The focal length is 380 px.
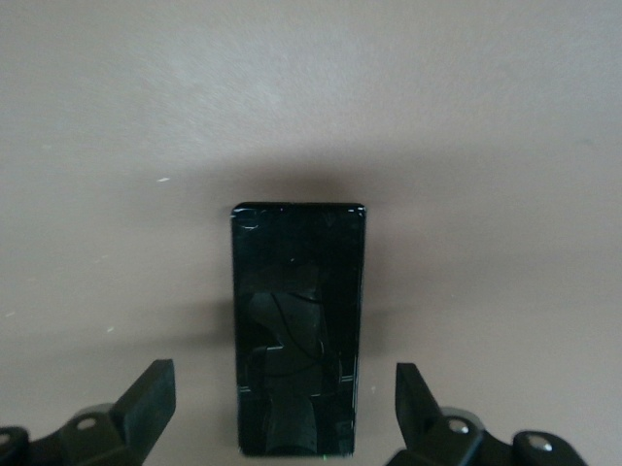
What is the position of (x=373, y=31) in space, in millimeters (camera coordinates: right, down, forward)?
(30, -101, 185)

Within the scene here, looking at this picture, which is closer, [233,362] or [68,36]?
[68,36]

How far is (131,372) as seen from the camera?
0.728ft

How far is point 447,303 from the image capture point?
223mm

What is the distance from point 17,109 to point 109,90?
0.05 meters

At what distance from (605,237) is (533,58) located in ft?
0.37

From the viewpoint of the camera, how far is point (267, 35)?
18.3 cm

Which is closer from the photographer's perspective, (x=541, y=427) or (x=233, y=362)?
(x=233, y=362)

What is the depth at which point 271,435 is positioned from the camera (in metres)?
0.22

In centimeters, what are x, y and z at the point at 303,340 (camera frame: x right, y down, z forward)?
(-0.5, 5.9, 20.9)

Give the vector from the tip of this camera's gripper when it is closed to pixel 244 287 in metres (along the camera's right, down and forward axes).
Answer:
(-0.026, -0.031, 0.037)

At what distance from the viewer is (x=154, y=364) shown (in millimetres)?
142

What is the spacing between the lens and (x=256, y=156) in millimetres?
197

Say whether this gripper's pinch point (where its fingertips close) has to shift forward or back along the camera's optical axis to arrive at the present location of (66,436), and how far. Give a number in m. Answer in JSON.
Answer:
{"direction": "back", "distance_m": 0.063}

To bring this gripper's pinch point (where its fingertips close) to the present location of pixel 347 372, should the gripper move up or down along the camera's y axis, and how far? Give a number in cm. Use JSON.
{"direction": "down", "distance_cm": 1.9}

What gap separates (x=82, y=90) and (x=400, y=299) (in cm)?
20.2

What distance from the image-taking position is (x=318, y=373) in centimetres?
21.4

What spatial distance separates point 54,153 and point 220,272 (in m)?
0.10

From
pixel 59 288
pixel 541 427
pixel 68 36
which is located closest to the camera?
pixel 68 36

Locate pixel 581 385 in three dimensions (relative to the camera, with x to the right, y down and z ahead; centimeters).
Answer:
(17.4, 9.8, 24.1)

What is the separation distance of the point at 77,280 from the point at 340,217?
14.9 cm

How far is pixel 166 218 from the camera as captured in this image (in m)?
0.20

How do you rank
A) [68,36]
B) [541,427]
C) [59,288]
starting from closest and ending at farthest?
[68,36]
[59,288]
[541,427]

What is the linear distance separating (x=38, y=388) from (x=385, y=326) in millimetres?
209

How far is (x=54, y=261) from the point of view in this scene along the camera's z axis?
0.20 metres

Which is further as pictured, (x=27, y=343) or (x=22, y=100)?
(x=27, y=343)

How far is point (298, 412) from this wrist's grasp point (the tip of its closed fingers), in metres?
0.07
